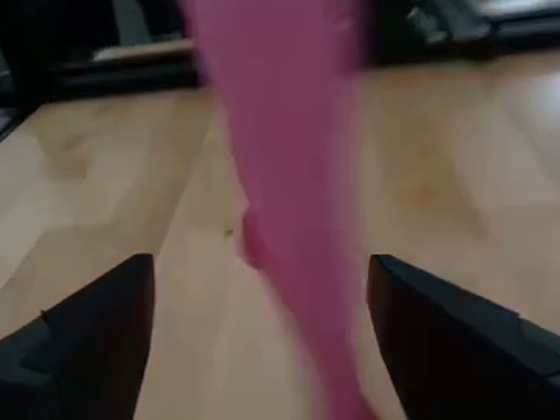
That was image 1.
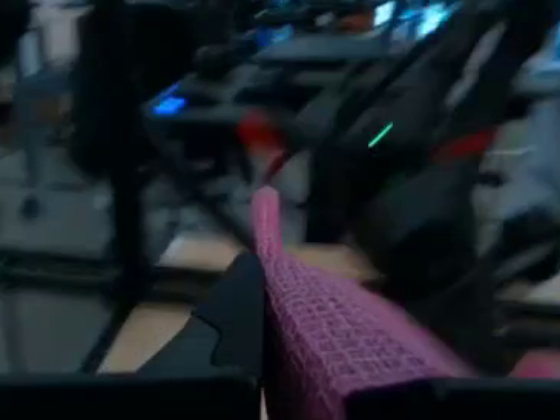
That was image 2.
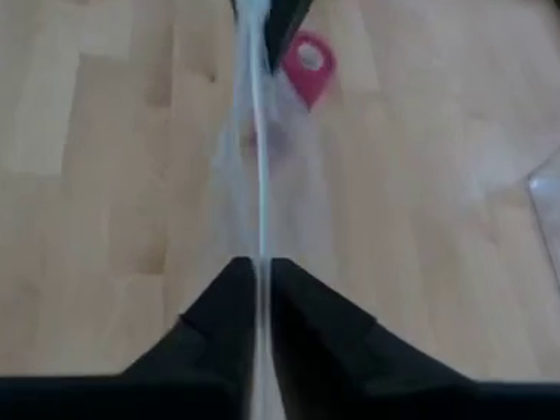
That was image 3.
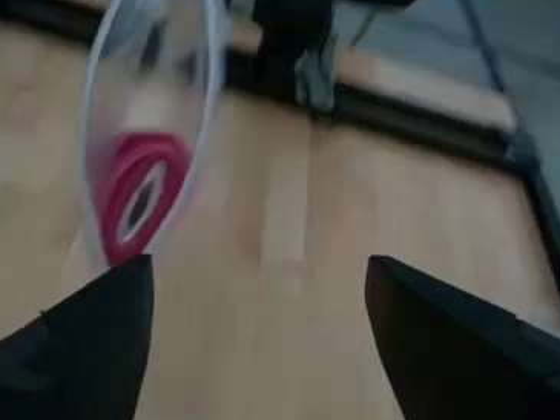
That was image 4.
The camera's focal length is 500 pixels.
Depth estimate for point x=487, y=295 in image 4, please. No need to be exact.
56 centimetres.
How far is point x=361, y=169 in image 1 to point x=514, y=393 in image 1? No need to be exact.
27 centimetres.
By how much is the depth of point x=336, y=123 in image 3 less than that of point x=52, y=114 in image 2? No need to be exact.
215 centimetres.
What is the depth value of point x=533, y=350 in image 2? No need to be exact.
60 centimetres.
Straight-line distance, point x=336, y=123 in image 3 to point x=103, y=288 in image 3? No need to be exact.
27 centimetres.
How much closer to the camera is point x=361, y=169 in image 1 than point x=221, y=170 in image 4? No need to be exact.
21 centimetres.
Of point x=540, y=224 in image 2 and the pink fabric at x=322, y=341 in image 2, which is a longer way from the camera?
Point x=540, y=224 in image 2.
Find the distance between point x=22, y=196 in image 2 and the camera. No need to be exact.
264 centimetres.
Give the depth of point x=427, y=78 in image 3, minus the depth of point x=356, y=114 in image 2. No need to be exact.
20 centimetres.
